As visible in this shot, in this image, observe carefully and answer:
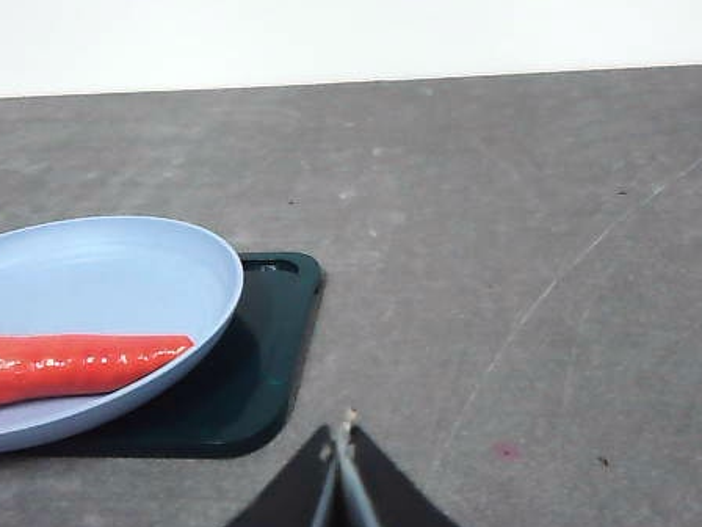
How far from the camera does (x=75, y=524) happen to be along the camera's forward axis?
268 millimetres

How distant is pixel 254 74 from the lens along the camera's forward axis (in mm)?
757

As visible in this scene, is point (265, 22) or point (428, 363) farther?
point (265, 22)

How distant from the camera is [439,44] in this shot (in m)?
0.726

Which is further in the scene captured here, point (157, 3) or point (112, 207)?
point (157, 3)

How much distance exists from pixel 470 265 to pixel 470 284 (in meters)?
0.020

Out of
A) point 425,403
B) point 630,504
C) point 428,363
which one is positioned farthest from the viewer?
point 428,363

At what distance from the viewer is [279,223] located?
484mm

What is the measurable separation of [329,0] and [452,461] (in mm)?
553

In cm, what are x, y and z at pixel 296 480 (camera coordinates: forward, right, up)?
(10.2, -0.8, -3.2)

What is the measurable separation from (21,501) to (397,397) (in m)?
0.163

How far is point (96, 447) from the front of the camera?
29.7cm

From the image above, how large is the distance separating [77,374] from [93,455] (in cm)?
3.6

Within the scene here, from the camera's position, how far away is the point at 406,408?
31.3 centimetres

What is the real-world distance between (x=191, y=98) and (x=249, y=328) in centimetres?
45.5

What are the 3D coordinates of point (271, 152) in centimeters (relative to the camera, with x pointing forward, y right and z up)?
(60.1, -6.7, 9.3)

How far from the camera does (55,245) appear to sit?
419 millimetres

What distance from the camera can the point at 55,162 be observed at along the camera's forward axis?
2.022 ft

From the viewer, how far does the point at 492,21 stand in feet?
2.332

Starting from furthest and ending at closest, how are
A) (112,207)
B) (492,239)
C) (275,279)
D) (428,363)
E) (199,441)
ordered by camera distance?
(112,207), (492,239), (275,279), (428,363), (199,441)

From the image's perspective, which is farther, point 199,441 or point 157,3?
point 157,3

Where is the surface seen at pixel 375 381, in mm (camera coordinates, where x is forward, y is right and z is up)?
(330, 11, -56)

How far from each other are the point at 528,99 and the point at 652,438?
0.445 meters
